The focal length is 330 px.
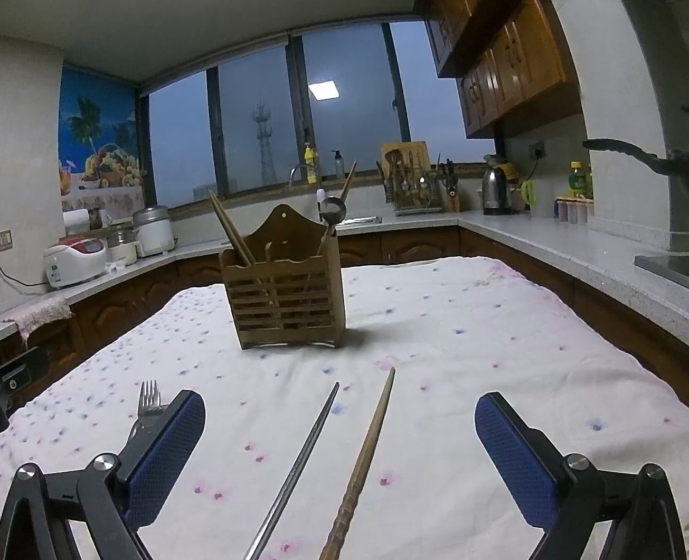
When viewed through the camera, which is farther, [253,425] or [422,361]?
[422,361]

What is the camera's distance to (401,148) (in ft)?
5.54

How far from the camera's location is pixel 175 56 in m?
1.66

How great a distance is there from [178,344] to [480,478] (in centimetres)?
43.8

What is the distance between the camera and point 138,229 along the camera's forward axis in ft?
5.31

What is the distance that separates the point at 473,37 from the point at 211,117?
177.7 cm

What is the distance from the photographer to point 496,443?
0.278 feet

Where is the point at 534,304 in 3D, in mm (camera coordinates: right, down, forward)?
(275, 32, 411)

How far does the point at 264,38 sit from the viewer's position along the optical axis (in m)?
1.74

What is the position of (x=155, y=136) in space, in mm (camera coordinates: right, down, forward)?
(-1449, -1132, 2020)

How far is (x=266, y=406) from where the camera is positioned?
0.28 m

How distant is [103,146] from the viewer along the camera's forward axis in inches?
62.34

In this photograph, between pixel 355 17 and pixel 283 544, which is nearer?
pixel 283 544

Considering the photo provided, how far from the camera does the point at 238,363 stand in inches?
14.40

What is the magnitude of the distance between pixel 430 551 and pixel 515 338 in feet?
0.88

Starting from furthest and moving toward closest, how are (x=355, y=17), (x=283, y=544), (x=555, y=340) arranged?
(x=355, y=17)
(x=555, y=340)
(x=283, y=544)

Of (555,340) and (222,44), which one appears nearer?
(555,340)

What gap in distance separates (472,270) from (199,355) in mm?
514

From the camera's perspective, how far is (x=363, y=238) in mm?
1380

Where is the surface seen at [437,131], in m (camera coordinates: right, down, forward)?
(0.604, -0.969, 1.887)

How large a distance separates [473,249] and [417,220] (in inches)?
12.94

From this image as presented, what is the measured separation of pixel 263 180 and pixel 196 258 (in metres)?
0.81

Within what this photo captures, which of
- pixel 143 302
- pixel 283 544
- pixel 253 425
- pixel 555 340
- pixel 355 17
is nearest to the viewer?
pixel 283 544
